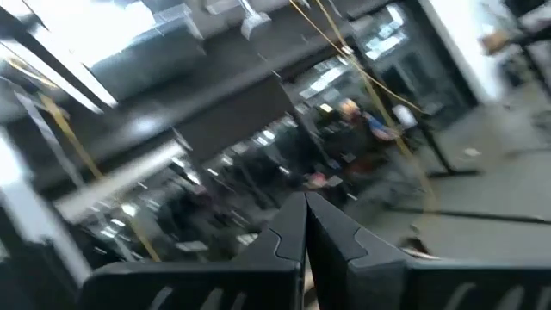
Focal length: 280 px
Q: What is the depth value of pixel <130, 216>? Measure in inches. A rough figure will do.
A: 131 inches
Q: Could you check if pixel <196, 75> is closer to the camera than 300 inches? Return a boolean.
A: true
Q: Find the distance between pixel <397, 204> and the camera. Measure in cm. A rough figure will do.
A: 331 centimeters
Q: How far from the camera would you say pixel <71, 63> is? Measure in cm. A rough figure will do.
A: 256 centimeters
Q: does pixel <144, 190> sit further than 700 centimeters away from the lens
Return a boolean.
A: false
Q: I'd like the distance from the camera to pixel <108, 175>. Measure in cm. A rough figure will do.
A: 327 centimeters
